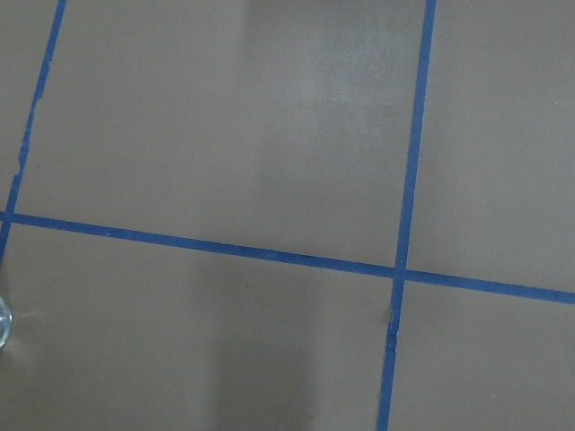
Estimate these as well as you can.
**How distant is the surface at column 260, row 347 from the surface at column 396, row 122 (centimeters)?**
Approximately 25.2 cm

**Give me the range from the camera to the surface at column 362, row 332. (Unit: centimeters)**
Approximately 38.1 cm

**what is distance of the surface at column 427, row 185 to the camera
(Unit: centimeters)**
Approximately 39.6 cm

